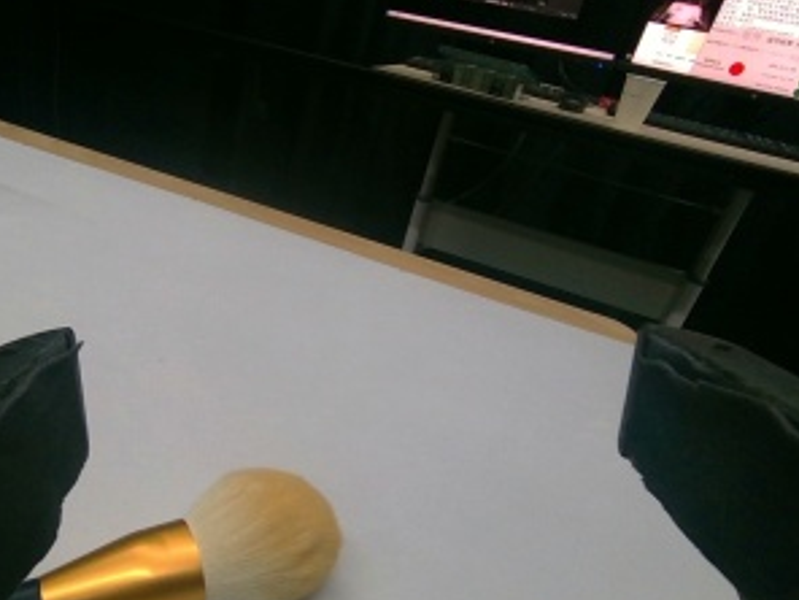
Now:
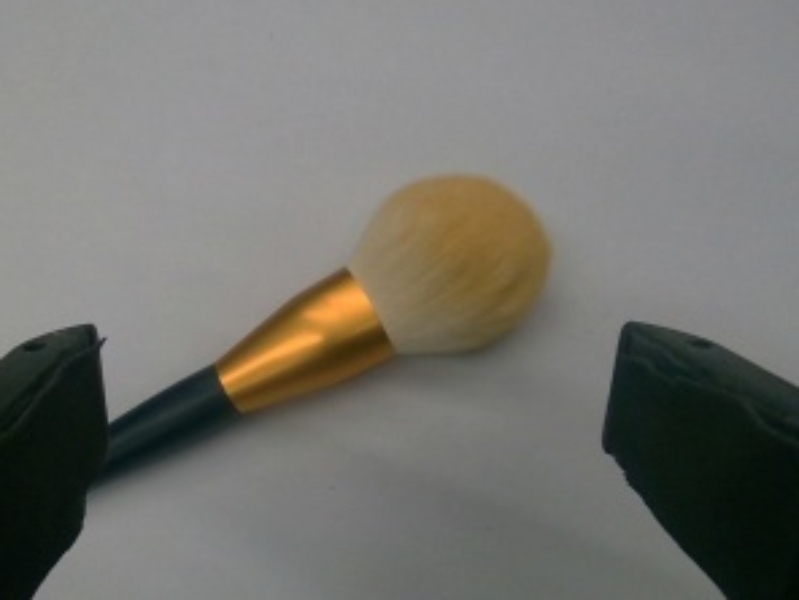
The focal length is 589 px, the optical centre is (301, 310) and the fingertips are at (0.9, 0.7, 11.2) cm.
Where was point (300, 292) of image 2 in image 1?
[140, 529]
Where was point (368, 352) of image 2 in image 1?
[183, 592]
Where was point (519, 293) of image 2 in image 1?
[314, 561]
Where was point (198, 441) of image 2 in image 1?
out of view
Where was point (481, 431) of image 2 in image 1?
out of view
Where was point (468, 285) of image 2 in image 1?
[276, 542]
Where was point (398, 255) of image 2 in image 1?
[226, 509]
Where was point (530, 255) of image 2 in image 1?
[326, 533]
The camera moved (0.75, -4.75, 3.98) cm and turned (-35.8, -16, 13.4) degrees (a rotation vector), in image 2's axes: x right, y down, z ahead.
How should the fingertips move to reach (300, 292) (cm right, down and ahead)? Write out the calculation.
Same point in image 1: (140, 529)
Lens distortion: small
With the camera's turn undone = (140, 529) rotated by (35.8, 16, -13.4) degrees = (323, 158)
Shift in y = 158 - 292 = -134 px
Pixels from centre = 158 - 310 = -152 px
Depth = (focal length · move down - pixels from centre · move ahead) / shift = (589 · (-4.75) - (-152) · 3.98) / (-134) = (-2797.75 - (-604.96)) / (-134) = -2192.79 / (-134) = 16.4 cm
Right of the camera = (x - centre x) · depth / focal length = (300 - 301) · 16.4 / 589 = 0.0 cm
Down from the camera = (y - centre y) · depth / focal length = (292 - 310) · 16.4 / 589 = -0.5 cm
Offset = (right, down, depth) - fingertips = (0.0, -0.5, 16.4) - (0.9, 0.7, 11.2) = (-0.9, -1.2, 5.2) cm
Between the fingers? no
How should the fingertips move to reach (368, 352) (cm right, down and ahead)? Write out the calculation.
Same point in image 1: (183, 592)
Lens distortion: small
With the camera's turn undone = (183, 592) rotated by (35.8, 16, -13.4) degrees = (376, 203)
Shift in y = 203 - 352 = -149 px
Pixels from centre = 203 - 310 = -107 px
Depth = (focal length · move down - pixels from centre · move ahead) / shift = (589 · (-4.75) - (-107) · 3.98) / (-149) = (-2797.75 - (-425.86)) / (-149) = -2371.89 / (-149) = 15.9 cm
Right of the camera = (x - centre x) · depth / focal length = (368 - 301) · 15.9 / 589 = 1.8 cm
Down from the camera = (y - centre y) · depth / focal length = (352 - 310) · 15.9 / 589 = 1.1 cm
Offset = (right, down, depth) - fingertips = (1.8, 1.1, 15.9) - (0.9, 0.7, 11.2) = (0.9, 0.4, 4.7) cm
Between the fingers? no
